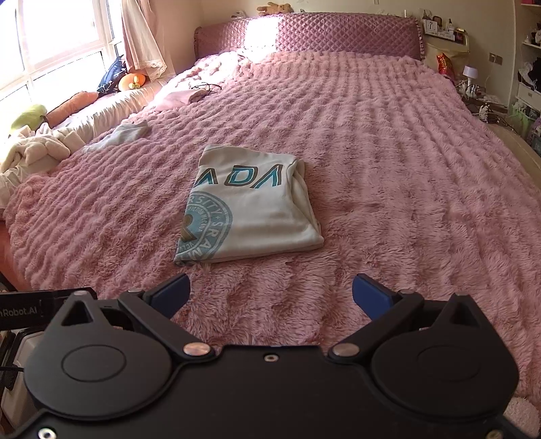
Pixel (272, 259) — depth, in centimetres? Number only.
38.1

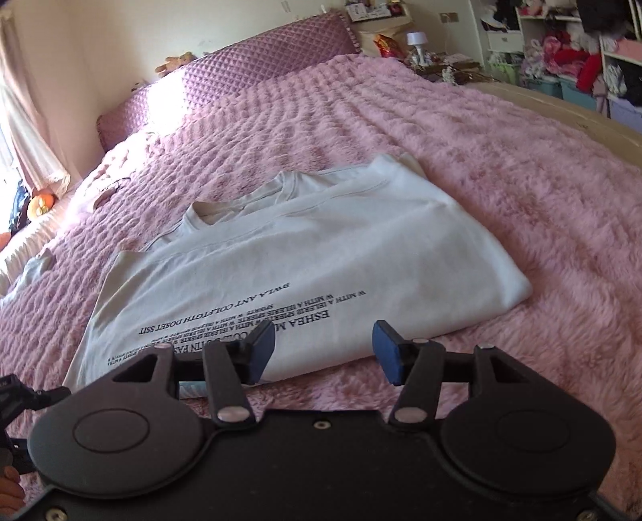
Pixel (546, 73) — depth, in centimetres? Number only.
126.8

